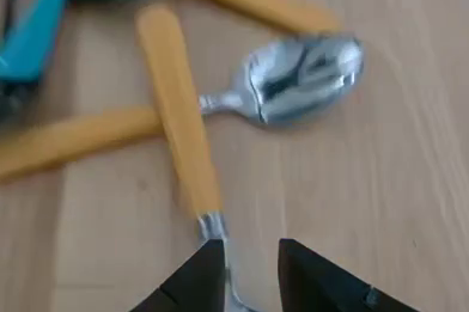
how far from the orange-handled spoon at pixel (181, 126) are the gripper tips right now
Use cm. approximately 6.7 cm
